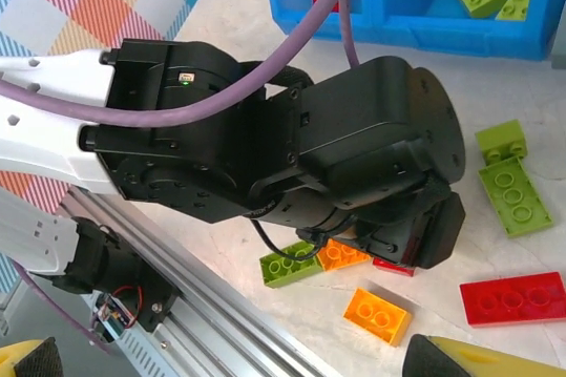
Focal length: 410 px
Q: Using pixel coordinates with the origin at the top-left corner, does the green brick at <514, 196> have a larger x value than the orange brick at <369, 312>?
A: yes
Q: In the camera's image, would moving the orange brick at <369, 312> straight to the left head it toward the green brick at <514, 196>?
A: no
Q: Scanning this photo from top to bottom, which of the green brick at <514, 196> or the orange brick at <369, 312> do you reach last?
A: the orange brick
